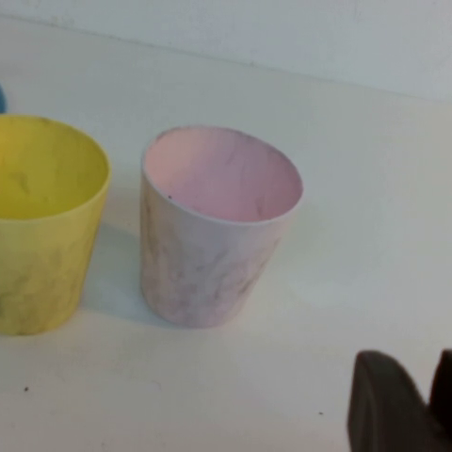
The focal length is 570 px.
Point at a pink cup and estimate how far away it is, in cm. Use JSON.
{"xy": [221, 193], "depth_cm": 31.6}
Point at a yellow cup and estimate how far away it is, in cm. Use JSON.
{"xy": [14, 184], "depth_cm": 28.1}
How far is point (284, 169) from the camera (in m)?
0.282
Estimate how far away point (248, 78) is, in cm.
55.5
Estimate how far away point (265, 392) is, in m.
0.280
